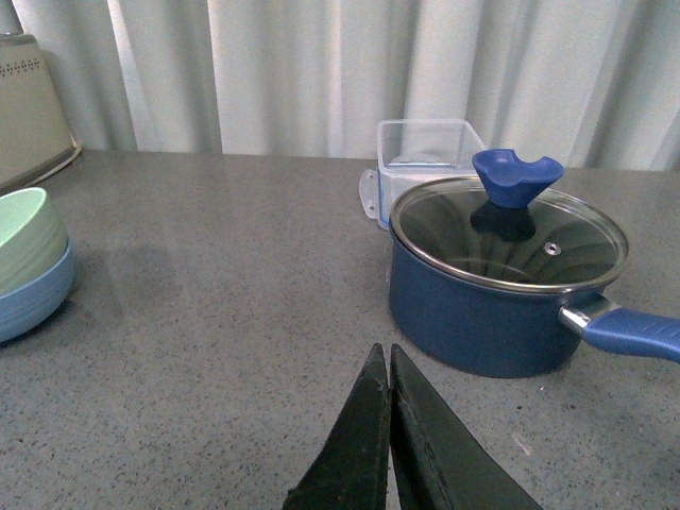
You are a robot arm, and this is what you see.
Of the spot at pixel x=350, y=28 and the spot at pixel x=553, y=165, the one with the larger depth is the spot at pixel x=350, y=28.
When the spot at pixel x=408, y=323 and the spot at pixel x=309, y=129 are compared by distance to the camera, the closer is the spot at pixel x=408, y=323.
Along the camera's viewing axis, the spot at pixel x=30, y=132 is 60.1 cm out.
From the lens, the spot at pixel x=270, y=436 is about 26.9 cm away.
